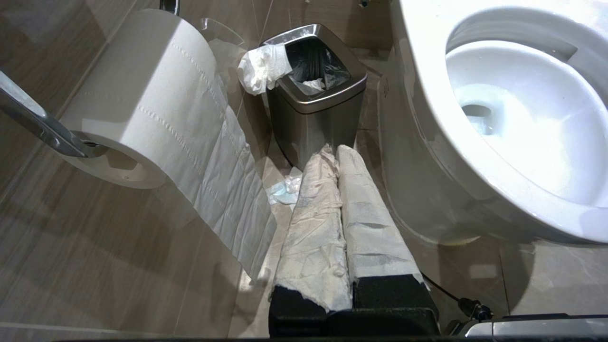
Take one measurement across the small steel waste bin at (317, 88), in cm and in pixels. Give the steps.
Real size ~ 27.5 cm
Edge pixels: (307, 25), (326, 142)
Apparent size = sqrt((326 - 307)**2 + (142 - 25)**2) = 119 px
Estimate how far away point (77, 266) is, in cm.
24.8
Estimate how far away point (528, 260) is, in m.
0.721
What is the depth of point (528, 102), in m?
0.606
